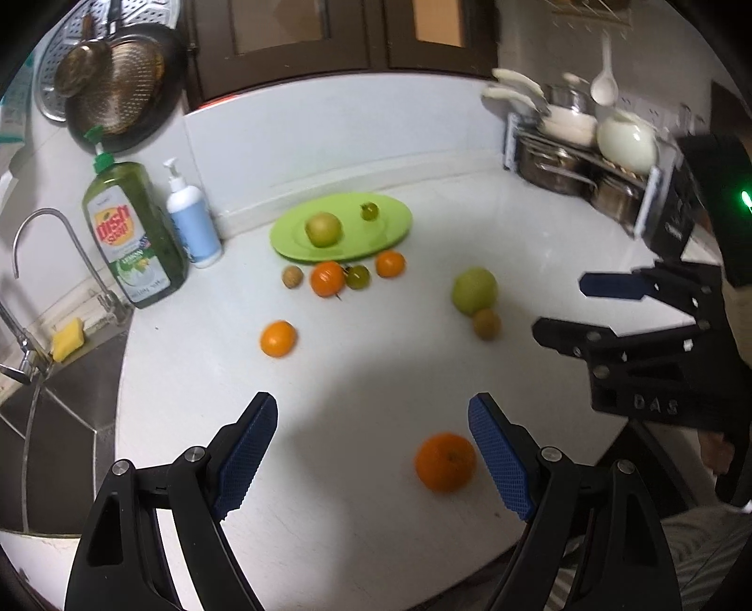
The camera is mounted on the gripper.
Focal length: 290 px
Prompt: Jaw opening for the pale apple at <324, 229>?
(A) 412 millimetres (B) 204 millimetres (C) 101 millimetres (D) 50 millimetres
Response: (D) 50 millimetres

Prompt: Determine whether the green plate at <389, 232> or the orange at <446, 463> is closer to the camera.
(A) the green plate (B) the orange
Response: (B) the orange

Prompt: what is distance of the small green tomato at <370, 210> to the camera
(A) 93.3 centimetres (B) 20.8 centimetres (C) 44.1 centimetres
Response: (C) 44.1 centimetres

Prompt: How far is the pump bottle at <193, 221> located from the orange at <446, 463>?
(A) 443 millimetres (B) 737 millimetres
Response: (A) 443 millimetres

